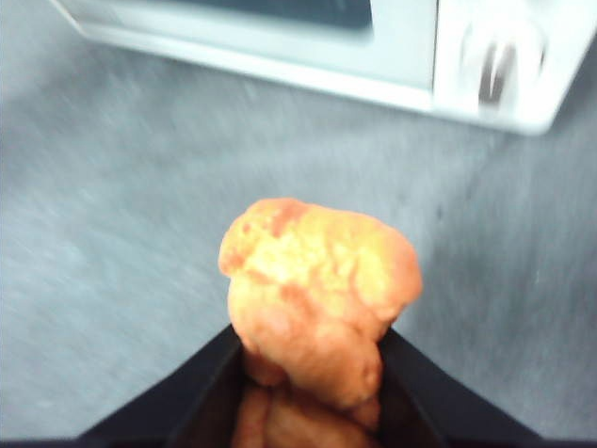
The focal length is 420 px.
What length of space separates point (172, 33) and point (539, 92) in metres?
0.25

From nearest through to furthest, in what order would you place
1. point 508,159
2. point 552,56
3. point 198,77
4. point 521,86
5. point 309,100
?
point 552,56, point 521,86, point 508,159, point 309,100, point 198,77

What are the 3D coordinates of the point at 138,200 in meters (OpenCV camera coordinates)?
(-0.118, -0.018, 0.318)

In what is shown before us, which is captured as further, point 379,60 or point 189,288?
point 189,288

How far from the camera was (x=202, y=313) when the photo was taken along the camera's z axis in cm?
27.3

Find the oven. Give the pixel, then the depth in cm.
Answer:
(373, 46), 23.5 cm

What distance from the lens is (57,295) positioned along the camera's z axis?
0.30 meters

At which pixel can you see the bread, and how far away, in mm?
(316, 291), 92 mm

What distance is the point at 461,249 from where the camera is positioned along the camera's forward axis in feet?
0.82

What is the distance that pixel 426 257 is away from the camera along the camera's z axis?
25.4cm

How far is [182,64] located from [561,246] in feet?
1.02

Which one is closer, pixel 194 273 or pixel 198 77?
pixel 194 273

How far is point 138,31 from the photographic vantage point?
33.1 centimetres

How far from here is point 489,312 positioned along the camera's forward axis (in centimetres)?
23.6

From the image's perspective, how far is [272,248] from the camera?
99mm

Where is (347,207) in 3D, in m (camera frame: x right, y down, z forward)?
(0.033, -0.011, 0.278)

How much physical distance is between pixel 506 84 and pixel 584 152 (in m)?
0.09

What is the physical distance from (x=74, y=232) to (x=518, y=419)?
1.021 feet

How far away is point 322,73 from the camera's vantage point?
0.919 ft
